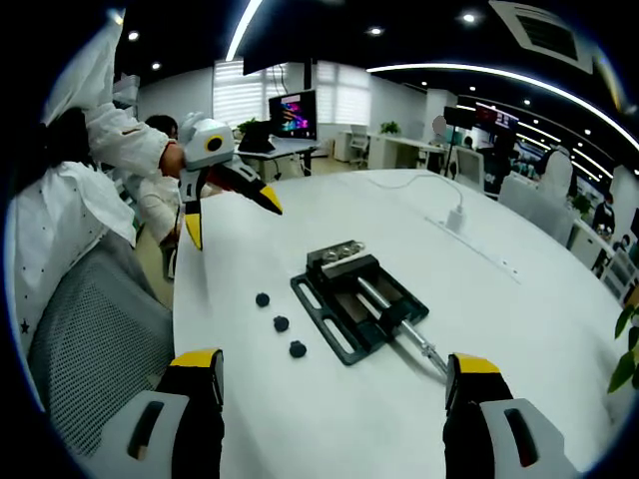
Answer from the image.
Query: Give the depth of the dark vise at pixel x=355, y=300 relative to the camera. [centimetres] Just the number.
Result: 24.2
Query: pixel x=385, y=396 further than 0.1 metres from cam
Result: yes
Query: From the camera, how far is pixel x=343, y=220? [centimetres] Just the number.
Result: 46.6
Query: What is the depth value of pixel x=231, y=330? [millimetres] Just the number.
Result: 223
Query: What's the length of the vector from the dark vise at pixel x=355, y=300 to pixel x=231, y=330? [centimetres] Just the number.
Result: 15.5
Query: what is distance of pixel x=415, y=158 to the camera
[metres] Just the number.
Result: 3.616
